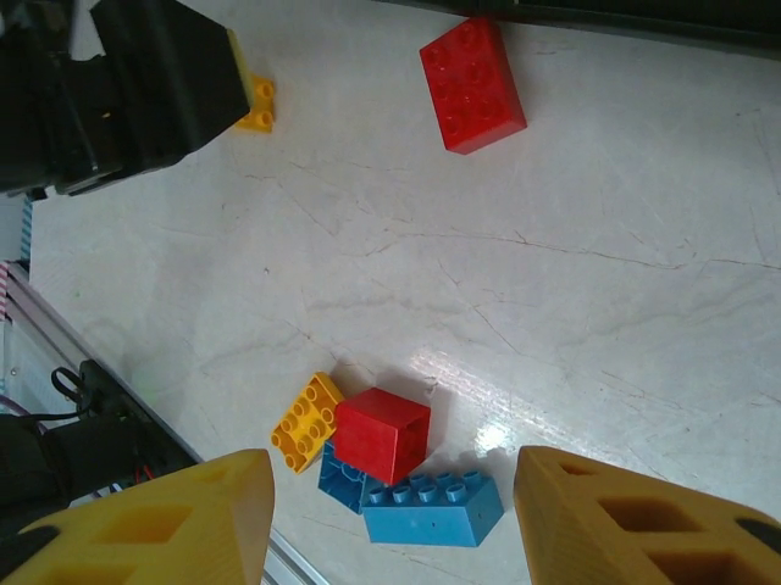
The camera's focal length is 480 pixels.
Q1. What distance is the blue lego at <433, 508> from the robot's fingertips, in cm?
A1. 14.6

